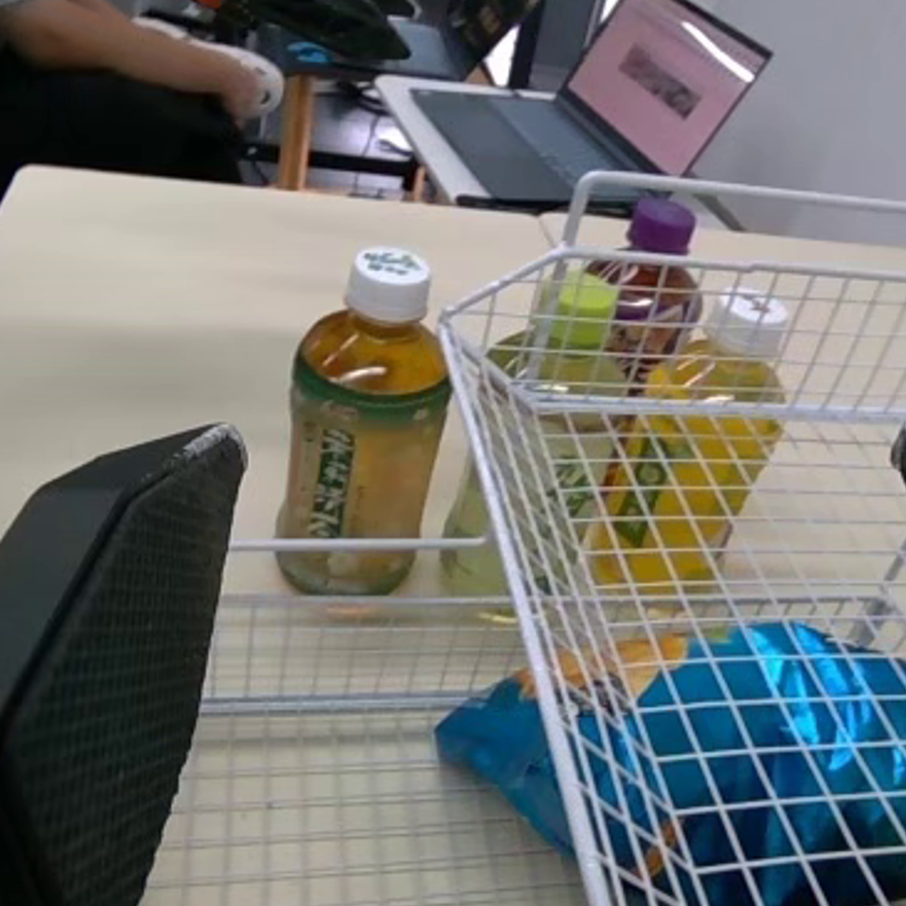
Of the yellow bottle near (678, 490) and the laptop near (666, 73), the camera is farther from the laptop.
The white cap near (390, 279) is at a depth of 13.4 in.
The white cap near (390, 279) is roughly 1.1 in across.
